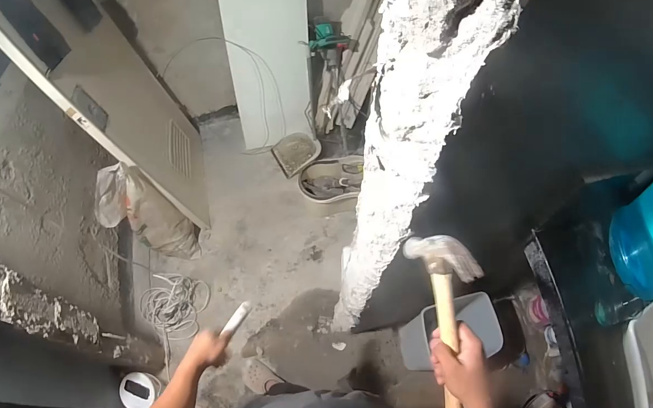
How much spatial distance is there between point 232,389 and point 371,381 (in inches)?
24.57

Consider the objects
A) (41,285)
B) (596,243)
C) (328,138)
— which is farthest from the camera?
(328,138)

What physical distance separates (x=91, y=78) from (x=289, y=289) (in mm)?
1257

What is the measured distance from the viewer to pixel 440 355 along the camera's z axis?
426 millimetres

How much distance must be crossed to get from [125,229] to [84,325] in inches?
38.29

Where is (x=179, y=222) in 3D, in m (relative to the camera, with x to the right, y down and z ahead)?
(-0.697, 0.079, 1.519)

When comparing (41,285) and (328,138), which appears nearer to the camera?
(41,285)

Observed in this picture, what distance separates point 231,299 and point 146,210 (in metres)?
0.614

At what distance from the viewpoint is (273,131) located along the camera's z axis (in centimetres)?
190.5

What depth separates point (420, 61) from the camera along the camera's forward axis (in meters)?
0.312

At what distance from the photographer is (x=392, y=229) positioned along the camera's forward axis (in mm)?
567

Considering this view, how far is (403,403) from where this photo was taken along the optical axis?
1280 mm

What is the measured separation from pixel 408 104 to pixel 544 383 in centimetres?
155.2

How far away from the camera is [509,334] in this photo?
4.505ft

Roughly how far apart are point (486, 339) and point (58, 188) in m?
1.716

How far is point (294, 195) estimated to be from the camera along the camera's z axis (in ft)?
6.186

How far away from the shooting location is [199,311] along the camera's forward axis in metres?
1.558

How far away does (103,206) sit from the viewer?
1.269 meters

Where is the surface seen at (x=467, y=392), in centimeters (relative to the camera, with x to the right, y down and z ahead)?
(19.3, 24.6, 37.6)

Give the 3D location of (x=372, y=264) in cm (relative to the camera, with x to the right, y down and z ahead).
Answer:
(9.9, 12.9, 71.7)

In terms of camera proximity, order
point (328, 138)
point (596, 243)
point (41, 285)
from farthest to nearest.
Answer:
point (328, 138), point (41, 285), point (596, 243)

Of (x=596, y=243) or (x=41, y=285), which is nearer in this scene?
(x=596, y=243)
